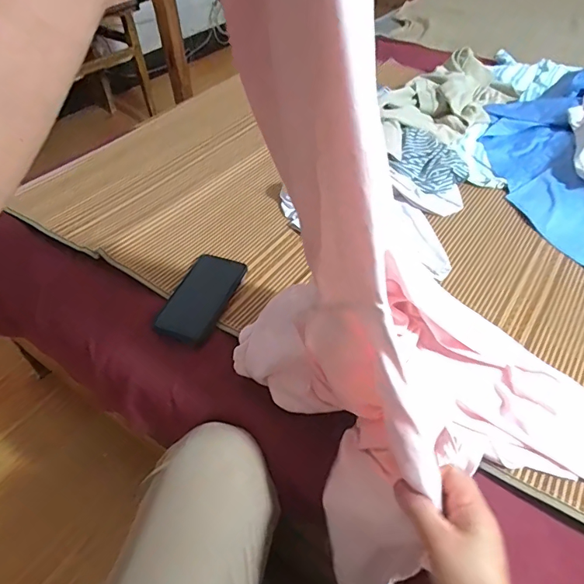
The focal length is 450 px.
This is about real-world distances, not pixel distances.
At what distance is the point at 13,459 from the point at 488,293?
101.2cm

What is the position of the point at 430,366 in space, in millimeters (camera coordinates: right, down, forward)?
(165, 88, 532)

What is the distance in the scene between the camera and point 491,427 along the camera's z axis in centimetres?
48.8

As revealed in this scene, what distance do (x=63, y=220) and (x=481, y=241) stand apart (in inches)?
27.58

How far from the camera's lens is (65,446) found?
3.172ft

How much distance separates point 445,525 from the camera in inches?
13.76

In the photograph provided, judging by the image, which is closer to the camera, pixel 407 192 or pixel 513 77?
pixel 407 192

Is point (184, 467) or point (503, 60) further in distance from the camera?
point (503, 60)

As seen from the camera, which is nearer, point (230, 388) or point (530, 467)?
point (530, 467)

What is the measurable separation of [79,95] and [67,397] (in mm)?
1638

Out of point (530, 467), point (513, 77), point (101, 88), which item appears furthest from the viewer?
point (101, 88)

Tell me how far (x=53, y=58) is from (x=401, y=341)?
43.2 cm

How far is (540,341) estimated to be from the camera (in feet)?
1.94

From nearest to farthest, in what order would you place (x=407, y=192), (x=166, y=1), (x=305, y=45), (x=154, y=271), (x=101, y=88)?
(x=305, y=45) < (x=154, y=271) < (x=407, y=192) < (x=166, y=1) < (x=101, y=88)

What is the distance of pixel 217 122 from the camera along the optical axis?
1010 mm

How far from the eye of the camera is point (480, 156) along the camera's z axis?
0.90m

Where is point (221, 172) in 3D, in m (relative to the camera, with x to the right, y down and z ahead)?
(-0.139, -0.236, 0.884)

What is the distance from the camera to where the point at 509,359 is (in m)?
0.54

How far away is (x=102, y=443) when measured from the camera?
0.96m

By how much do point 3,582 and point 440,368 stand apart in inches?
33.79

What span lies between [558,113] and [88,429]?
1.20 m

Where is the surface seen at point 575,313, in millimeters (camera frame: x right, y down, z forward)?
(393, 30, 621)

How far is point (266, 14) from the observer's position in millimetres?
314
